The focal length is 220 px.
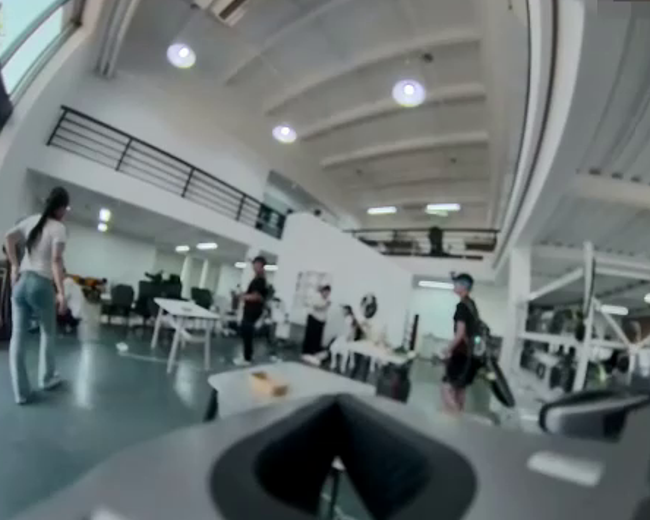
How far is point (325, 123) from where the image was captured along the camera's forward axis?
5.883 metres

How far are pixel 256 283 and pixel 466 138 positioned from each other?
246.95 inches

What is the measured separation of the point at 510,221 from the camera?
2416mm

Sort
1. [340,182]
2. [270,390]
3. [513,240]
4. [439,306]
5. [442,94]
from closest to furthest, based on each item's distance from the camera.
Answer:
[270,390]
[513,240]
[442,94]
[439,306]
[340,182]

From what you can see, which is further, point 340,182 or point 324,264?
point 340,182

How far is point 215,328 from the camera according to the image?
4644 mm

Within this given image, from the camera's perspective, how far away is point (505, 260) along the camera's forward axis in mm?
3053

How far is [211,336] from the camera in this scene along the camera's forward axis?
13.599ft

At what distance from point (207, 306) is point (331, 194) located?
19.954ft

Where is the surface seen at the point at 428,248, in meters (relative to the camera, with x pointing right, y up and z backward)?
(3.034, 0.392, -6.152)

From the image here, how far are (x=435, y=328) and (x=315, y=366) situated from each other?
390.1 centimetres

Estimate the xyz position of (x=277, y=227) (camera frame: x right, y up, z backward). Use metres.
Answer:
(-1.535, 1.056, -7.082)

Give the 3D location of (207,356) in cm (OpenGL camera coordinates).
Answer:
(-144.3, -113.9, -233.2)

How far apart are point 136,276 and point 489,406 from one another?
408.50 inches

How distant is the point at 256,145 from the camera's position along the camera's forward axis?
5.760 meters

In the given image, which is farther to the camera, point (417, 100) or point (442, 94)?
point (442, 94)

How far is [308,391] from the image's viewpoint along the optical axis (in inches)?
33.44

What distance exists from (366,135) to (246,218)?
422.5cm

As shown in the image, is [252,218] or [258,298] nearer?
[258,298]

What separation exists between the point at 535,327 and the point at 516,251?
1.163 m

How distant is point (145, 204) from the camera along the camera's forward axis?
11.734ft

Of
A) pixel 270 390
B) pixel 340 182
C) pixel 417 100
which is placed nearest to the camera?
pixel 270 390

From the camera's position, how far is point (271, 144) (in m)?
6.145
